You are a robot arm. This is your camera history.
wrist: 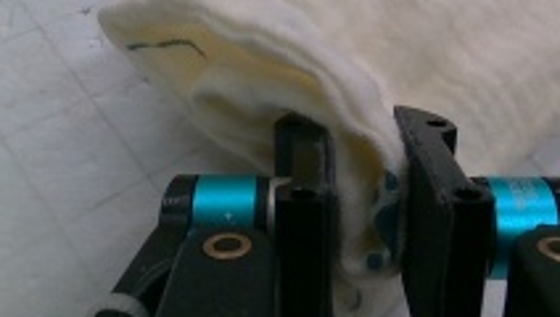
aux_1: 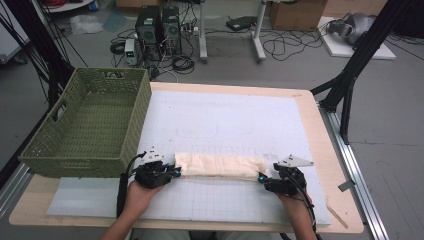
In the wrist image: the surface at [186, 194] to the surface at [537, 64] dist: 8.9 centimetres
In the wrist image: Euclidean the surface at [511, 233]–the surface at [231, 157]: 5.4 centimetres
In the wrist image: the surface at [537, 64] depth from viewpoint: 12.8 centimetres
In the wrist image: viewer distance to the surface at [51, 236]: 11.2 centimetres
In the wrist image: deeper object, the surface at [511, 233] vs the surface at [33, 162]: the surface at [33, 162]
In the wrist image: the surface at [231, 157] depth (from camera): 11.1 centimetres
